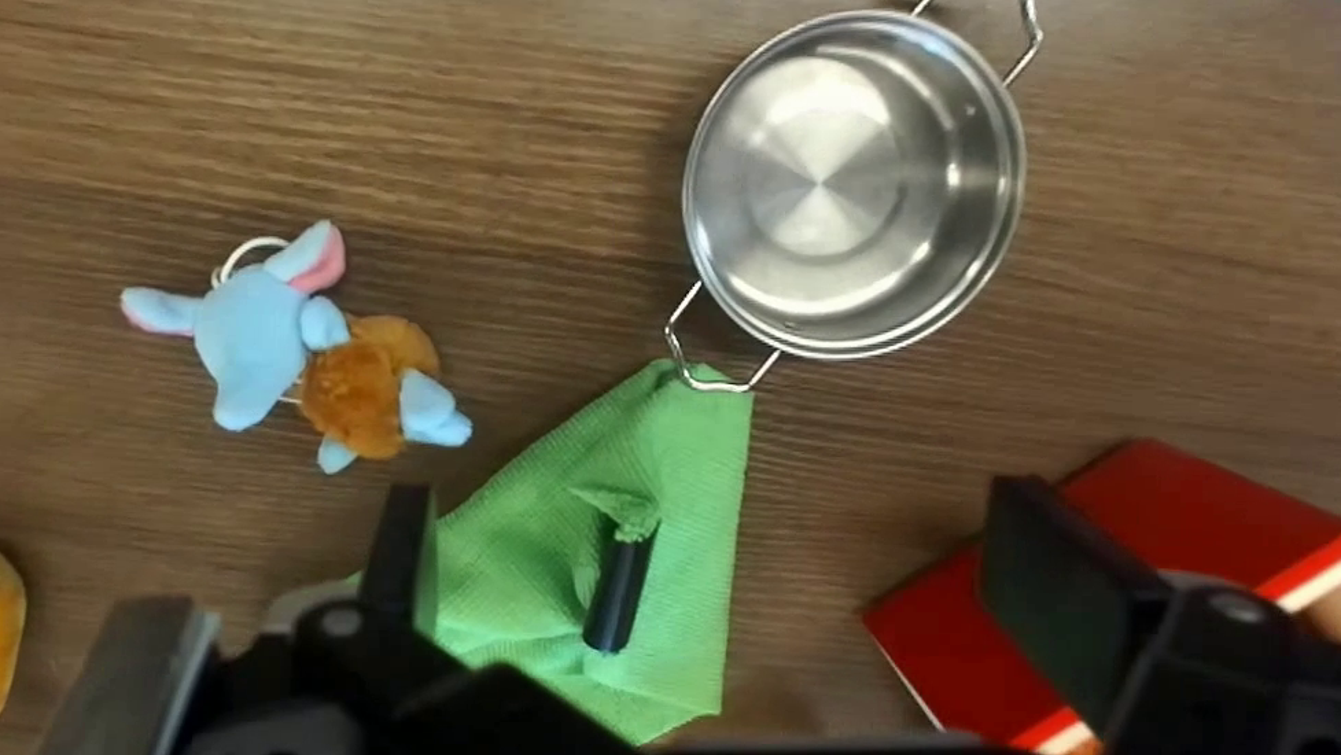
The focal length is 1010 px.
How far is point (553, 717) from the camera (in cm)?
9.1
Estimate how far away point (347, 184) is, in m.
0.318
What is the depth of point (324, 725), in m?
0.111
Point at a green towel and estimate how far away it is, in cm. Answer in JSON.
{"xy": [688, 596], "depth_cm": 32.9}
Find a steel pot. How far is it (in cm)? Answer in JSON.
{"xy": [832, 190], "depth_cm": 32.0}
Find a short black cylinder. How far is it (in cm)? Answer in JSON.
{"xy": [621, 596], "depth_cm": 31.6}
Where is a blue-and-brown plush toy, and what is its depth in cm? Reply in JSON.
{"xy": [257, 337], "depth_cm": 29.8}
